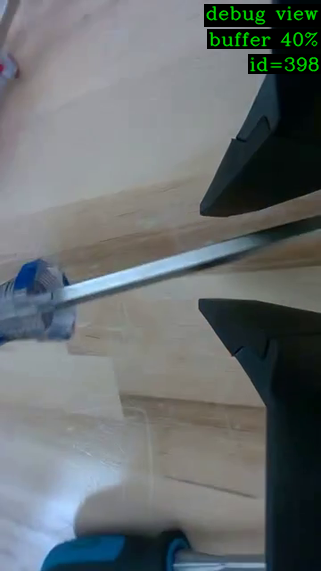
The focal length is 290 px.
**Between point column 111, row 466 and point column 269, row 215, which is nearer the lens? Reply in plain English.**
Of point column 111, row 466 and point column 269, row 215, the one nearer the lens is point column 269, row 215.

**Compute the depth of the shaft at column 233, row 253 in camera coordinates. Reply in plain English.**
From the viewpoint of this photo, the shaft at column 233, row 253 is 5.0 inches away.

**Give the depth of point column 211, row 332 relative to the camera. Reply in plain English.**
The camera sees point column 211, row 332 at a depth of 5.5 inches.

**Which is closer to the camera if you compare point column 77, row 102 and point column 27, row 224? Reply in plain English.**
The nearer to the camera, of point column 77, row 102 and point column 27, row 224, is point column 77, row 102.

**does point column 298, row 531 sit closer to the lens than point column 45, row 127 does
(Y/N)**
Y

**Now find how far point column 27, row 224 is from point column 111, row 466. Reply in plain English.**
The real-world distance between point column 111, row 466 and point column 27, row 224 is approximately 6.5 inches.

